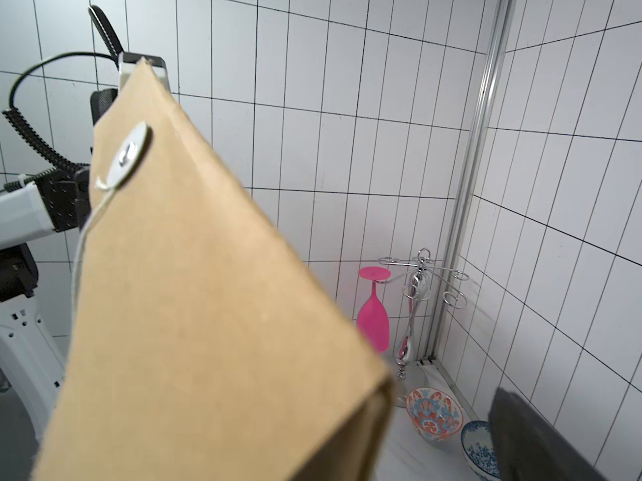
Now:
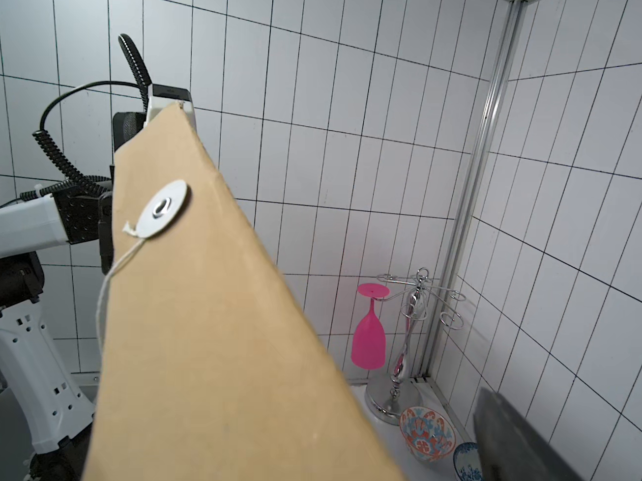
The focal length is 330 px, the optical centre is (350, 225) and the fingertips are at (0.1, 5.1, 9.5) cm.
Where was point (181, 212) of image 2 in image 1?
[143, 153]
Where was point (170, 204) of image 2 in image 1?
[133, 147]
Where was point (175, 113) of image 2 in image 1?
[143, 71]
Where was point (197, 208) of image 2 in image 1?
[157, 144]
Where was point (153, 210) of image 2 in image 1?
[120, 159]
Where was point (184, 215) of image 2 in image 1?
[146, 155]
